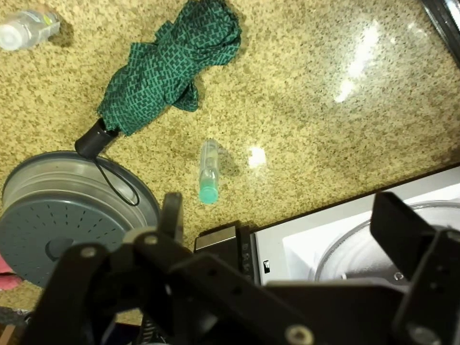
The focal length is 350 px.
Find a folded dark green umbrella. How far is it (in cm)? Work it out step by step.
Pixel: (169, 72)
Edge pixels: (103, 122), (238, 20)
Size in the image = √((238 - 103)² + (122 - 20)²) = 169 px
Physical size ≈ 20.2 cm
Depth = focal length · physical size / size in the image = 350 · 20.2 / 169 = 41.8 cm
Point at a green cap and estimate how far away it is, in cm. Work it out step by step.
Pixel: (209, 194)
Edge pixels: (208, 178), (208, 203)
Size in the image = 203 - 178 = 25 px
Physical size ≈ 3.1 cm
Depth = focal length · physical size / size in the image = 350 · 3.1 / 25 = 43.4 cm
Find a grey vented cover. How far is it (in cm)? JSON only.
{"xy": [36, 235], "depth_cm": 51.3}
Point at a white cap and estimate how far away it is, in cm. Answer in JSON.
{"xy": [9, 37], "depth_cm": 34.5}
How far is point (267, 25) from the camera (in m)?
0.424
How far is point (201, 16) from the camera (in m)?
0.374
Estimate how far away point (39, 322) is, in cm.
8.1
